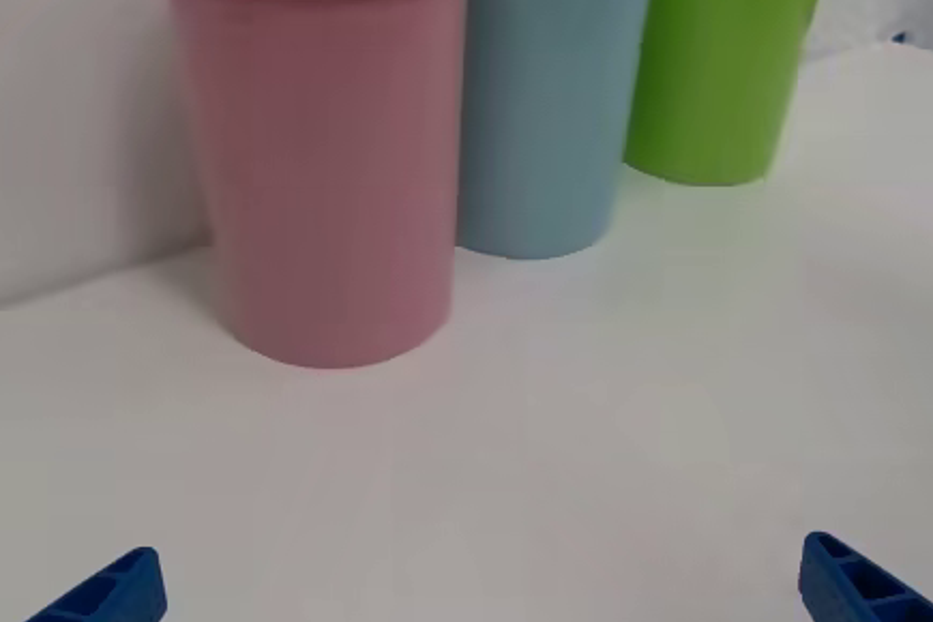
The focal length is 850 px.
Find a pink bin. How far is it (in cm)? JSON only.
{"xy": [327, 97], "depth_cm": 40.9}
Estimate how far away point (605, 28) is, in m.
0.530
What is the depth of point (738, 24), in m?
0.645
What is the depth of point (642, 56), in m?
0.691
